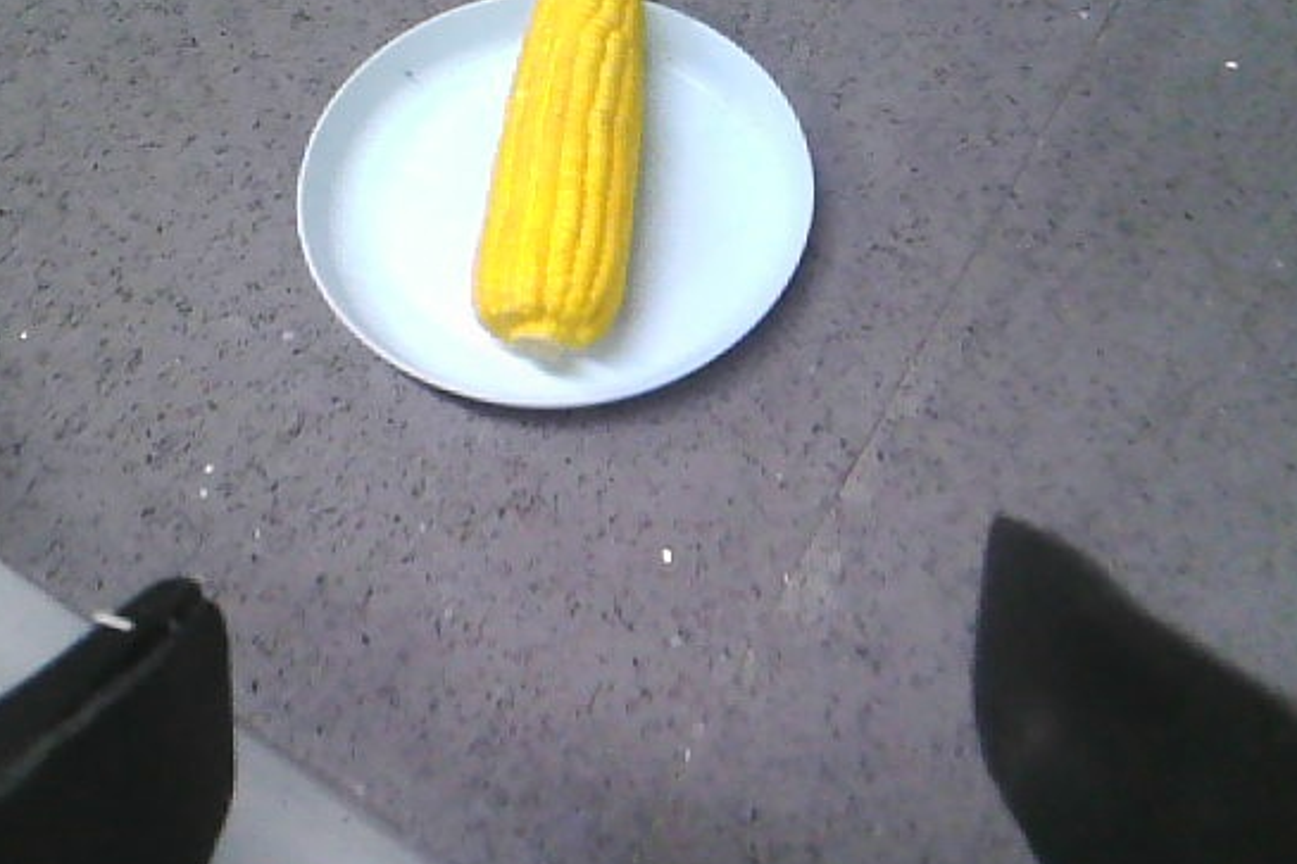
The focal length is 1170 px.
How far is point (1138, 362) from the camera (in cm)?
40.2
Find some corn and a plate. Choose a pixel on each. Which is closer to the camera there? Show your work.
Corn: pixel (555, 241), depth ~ 37.5 cm
Plate: pixel (400, 146), depth ~ 44.6 cm
Comparison: 37.5 < 44.6
Closer: corn
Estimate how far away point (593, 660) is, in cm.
35.5
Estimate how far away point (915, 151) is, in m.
0.448
